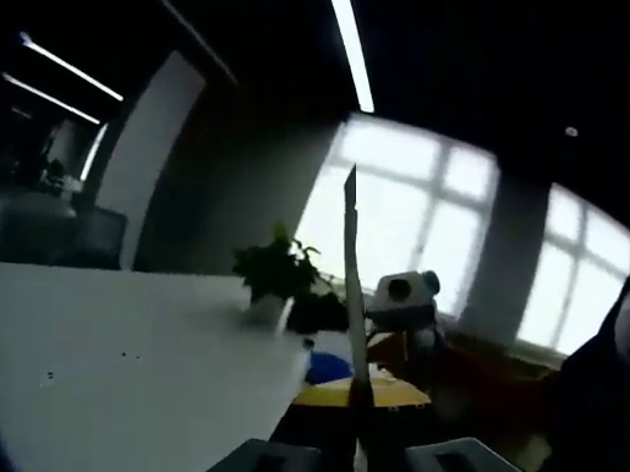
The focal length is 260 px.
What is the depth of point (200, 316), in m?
0.750
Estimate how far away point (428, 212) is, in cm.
231.5
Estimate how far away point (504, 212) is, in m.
2.208
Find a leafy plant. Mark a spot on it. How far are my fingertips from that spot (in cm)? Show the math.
Where the fingertips would meet: pixel (346, 368), depth ≈ 12.4 cm
Leafy plant: pixel (279, 269), depth ≈ 93.8 cm
Ahead = object depth − fingertip depth = 93.8 − 12.4 = 81.4 cm
Right of the fingertips ≈ -26.5 cm
Down from the fingertips ≈ -4.5 cm
Distance = √(ahead² + right² + down²) = √(81.4² + (-26.5)² + (-4.5)²) = 85.7 cm
